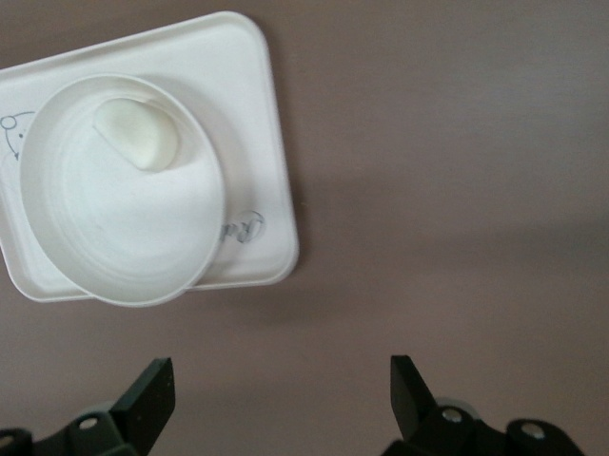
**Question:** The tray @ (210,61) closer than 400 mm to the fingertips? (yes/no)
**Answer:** yes

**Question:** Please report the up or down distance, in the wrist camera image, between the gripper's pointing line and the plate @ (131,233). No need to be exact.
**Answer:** up by 36 mm

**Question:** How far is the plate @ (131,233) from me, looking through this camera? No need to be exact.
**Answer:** 338 mm

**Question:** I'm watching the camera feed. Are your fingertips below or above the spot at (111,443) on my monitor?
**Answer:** above

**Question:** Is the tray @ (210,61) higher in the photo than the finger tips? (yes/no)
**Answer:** yes

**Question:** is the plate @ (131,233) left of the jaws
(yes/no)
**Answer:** yes

